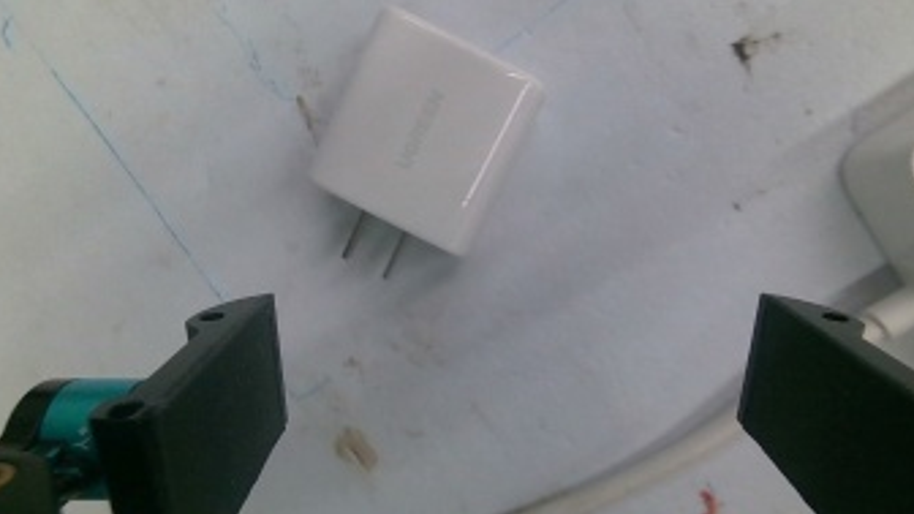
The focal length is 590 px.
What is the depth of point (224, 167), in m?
0.179
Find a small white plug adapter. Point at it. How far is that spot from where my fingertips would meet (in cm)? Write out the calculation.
Where the fingertips would meet: pixel (510, 359), depth ≈ 11.4 cm
Small white plug adapter: pixel (428, 126), depth ≈ 14.7 cm
Ahead = object depth - fingertip depth = 14.7 - 11.4 = 3.3 cm
Right of the fingertips ≈ -1.7 cm
Down from the fingertips ≈ -5.6 cm
Distance = √(ahead² + right² + down²) = √(3.3² + (-1.7)² + (-5.6)²) = 6.7 cm
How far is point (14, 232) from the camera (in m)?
0.187
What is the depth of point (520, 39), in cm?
16.8
